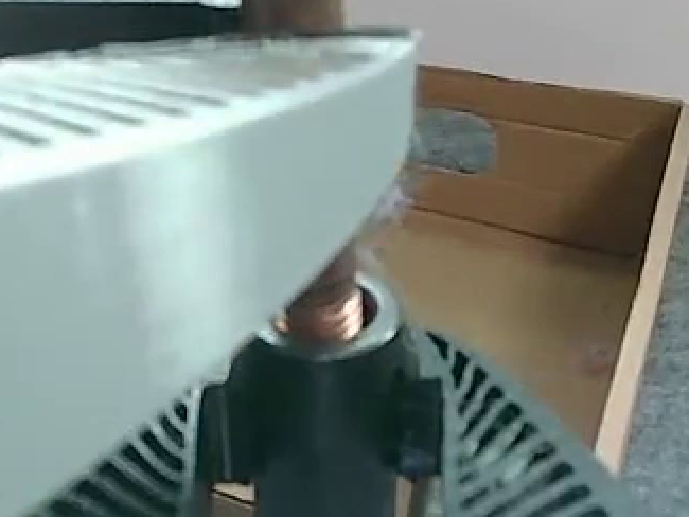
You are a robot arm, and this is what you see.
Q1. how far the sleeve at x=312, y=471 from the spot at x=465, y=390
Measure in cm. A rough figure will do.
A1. About 2 cm.

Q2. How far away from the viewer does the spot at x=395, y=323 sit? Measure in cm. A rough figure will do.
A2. About 11 cm.

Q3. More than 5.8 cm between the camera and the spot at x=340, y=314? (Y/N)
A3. Y.

